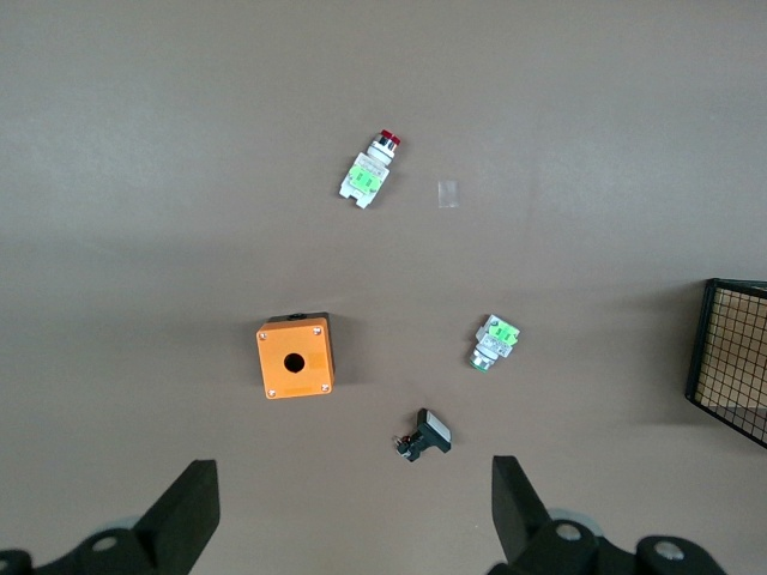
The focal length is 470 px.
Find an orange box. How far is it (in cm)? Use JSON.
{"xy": [294, 342], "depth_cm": 48.9}
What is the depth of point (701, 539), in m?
0.631
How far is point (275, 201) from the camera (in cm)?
52.2
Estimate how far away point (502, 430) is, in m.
0.588
